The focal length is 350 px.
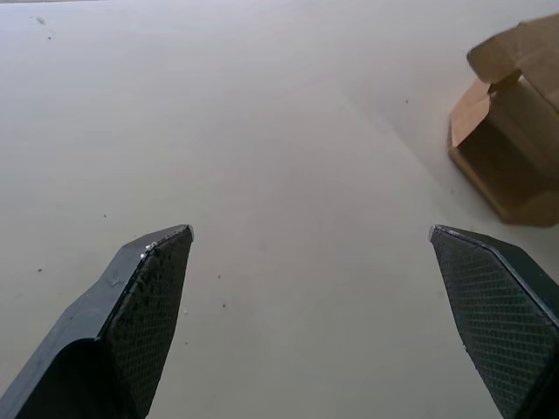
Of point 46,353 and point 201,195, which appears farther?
point 201,195

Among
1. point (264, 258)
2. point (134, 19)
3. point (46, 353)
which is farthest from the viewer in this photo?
point (134, 19)

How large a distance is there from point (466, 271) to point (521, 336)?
21 millimetres

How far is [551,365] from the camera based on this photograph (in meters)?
0.056

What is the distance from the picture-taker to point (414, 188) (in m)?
0.186

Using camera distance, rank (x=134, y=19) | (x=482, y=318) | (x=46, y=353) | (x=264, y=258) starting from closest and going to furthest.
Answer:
(x=46, y=353)
(x=482, y=318)
(x=264, y=258)
(x=134, y=19)

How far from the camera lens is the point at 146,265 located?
6.9cm

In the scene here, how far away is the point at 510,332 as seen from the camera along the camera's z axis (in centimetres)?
6.6

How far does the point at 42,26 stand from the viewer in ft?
0.562

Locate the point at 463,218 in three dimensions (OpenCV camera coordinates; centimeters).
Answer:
(10.0, 0.6, 18.6)

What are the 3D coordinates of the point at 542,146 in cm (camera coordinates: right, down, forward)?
(13.5, -3.2, 17.4)

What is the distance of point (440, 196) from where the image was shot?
0.189 meters

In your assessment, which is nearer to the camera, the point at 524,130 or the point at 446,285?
the point at 446,285

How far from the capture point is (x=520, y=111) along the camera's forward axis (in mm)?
175

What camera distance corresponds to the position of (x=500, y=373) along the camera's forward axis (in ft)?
0.226

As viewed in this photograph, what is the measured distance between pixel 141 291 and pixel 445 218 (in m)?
0.163

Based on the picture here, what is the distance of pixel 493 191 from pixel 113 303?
0.206 m

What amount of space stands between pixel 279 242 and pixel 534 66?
158 mm

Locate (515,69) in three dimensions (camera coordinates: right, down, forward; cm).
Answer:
(12.0, -7.0, 17.2)

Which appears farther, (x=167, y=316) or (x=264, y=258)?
(x=264, y=258)

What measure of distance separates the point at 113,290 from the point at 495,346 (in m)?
0.077

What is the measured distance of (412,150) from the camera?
201 millimetres

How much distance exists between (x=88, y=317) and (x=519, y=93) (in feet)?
0.682
